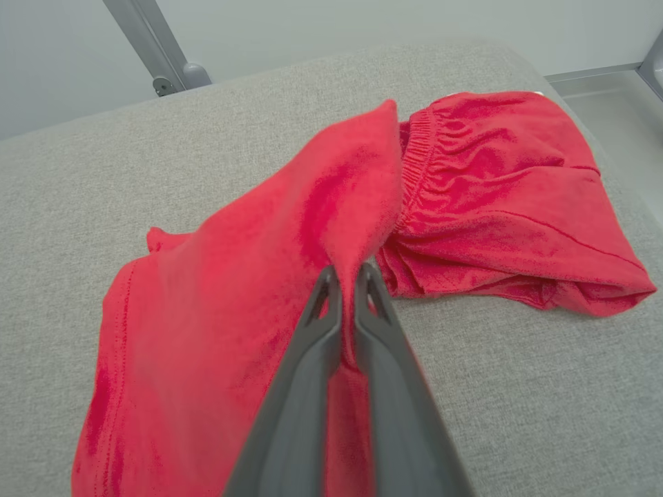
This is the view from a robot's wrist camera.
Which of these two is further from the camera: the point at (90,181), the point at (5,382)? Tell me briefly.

The point at (90,181), it's more distant.

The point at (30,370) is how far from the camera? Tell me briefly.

Roughly 218 millimeters from the viewpoint.

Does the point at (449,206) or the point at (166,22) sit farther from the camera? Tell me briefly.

Probably the point at (166,22).

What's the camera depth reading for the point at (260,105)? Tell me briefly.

Roughly 319 millimeters from the viewpoint.

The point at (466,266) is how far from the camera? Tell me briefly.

195 millimeters from the camera.

